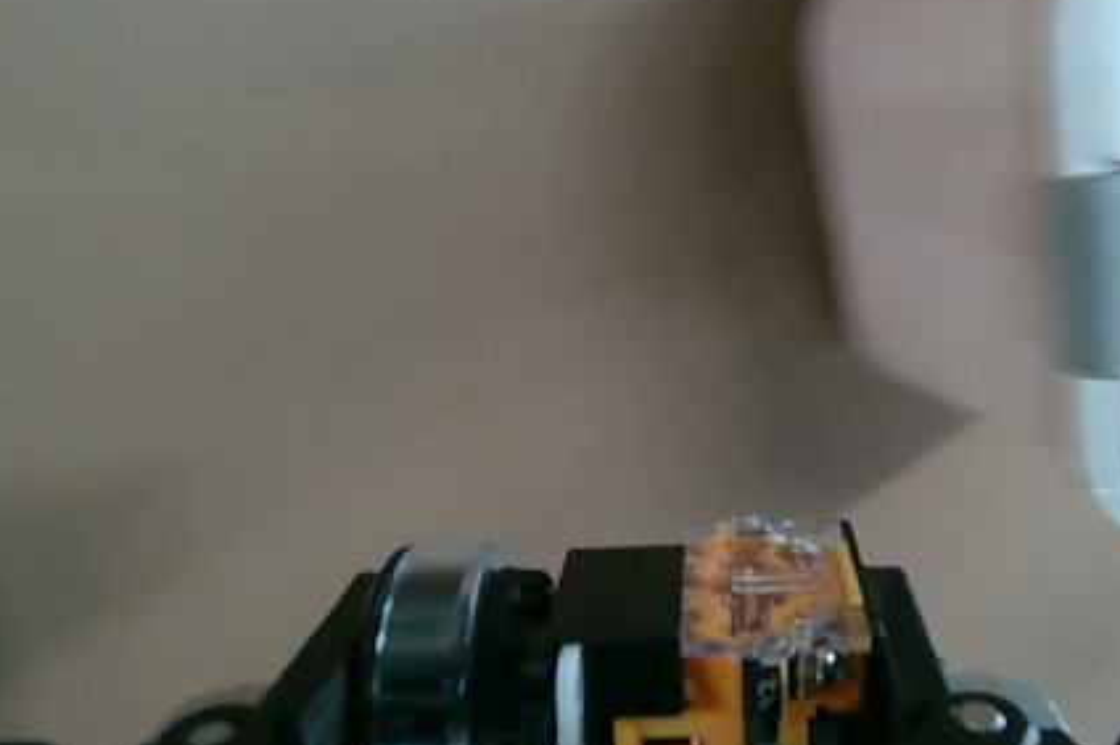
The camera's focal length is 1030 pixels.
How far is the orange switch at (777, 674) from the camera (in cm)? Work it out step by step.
Real span ≈ 2.4 cm
Edge pixels: (679, 637), (859, 706)
Span in pixels = √((859 − 679)² + (706 − 637)²) = 193 px
Distance = focal length × real span / span in pixels = 1030 × 2.4 / 193 = 12.8 cm
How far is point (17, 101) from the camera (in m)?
0.256
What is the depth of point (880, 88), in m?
0.359
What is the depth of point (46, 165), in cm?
26.2
